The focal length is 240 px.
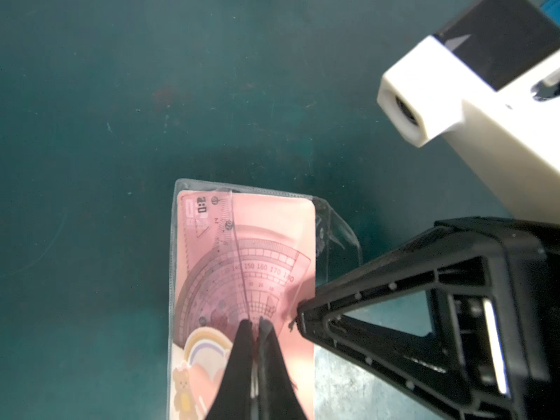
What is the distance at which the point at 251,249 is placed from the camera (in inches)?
4.24

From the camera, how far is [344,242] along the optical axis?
16.8 centimetres

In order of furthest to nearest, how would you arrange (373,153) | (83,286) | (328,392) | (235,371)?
1. (373,153)
2. (328,392)
3. (83,286)
4. (235,371)

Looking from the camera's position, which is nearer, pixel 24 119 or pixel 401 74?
pixel 401 74

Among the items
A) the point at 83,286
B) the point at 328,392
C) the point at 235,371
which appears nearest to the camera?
the point at 235,371

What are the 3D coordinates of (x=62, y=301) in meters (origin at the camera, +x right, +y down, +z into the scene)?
(-0.132, 0.052, 0.130)

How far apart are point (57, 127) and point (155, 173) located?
7.1 cm

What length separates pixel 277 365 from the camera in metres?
0.072

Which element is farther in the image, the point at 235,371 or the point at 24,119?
the point at 24,119

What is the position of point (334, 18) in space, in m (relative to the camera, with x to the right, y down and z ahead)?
(0.042, -0.142, 0.188)

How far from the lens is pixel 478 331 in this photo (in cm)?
8.9

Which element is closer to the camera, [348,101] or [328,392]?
[328,392]

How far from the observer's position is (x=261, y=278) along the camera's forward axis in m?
0.107

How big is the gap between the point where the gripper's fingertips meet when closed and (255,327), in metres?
0.004

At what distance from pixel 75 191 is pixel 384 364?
19.0 centimetres

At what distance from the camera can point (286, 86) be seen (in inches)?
6.83

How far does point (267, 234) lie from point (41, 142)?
160 millimetres

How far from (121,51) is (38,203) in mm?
111

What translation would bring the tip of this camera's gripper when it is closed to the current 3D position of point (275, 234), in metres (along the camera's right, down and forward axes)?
(0.008, -0.038, 0.015)

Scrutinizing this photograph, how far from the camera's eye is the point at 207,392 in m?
0.099

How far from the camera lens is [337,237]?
0.168 meters

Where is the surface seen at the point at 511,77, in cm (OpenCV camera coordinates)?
(7.0, -3.8, 7.8)

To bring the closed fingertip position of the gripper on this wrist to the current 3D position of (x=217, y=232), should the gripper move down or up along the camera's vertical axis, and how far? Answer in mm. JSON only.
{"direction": "up", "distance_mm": 38}

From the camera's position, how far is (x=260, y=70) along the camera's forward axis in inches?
6.73

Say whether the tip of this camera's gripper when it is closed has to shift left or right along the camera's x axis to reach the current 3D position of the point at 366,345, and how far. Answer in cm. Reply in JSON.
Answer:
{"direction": "right", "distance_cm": 4.7}

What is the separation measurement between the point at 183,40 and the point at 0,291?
192mm

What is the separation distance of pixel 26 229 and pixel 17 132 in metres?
0.061
